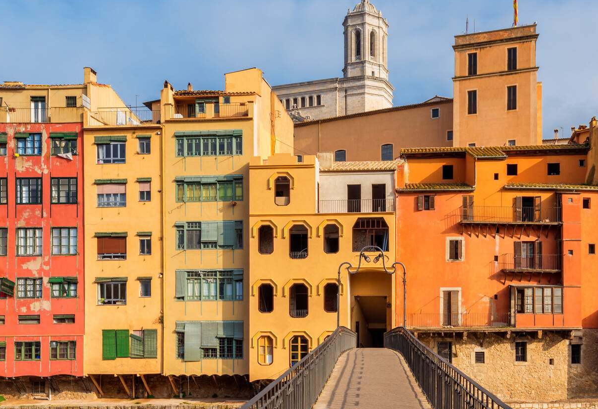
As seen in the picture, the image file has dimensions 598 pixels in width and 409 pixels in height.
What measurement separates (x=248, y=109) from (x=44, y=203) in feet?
44.1

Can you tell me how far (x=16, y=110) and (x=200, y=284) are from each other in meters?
15.6

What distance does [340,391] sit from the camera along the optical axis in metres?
14.9

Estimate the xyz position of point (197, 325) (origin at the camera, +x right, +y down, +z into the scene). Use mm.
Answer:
(-5977, 7214, 37206)

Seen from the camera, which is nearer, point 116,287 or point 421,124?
point 116,287

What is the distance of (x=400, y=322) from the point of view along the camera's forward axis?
36.2 m

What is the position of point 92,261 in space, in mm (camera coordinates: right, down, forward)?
(-12243, 3429, 38233)

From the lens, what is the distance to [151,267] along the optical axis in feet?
125

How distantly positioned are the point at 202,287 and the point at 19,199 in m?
12.2

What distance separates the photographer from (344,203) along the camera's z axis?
38.2 meters

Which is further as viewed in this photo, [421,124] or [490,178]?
[421,124]

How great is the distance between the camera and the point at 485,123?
4424 cm

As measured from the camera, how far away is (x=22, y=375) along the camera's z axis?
3785cm

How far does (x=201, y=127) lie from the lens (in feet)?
125

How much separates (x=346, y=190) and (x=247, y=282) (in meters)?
8.32

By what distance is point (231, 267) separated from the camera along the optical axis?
37.4 meters

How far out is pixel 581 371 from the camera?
34836mm

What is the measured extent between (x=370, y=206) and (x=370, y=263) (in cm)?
364

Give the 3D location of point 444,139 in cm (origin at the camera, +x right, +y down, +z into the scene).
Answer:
(1151, -513, 4748)

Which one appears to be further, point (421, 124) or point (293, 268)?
point (421, 124)

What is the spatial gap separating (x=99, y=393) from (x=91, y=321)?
14.7ft
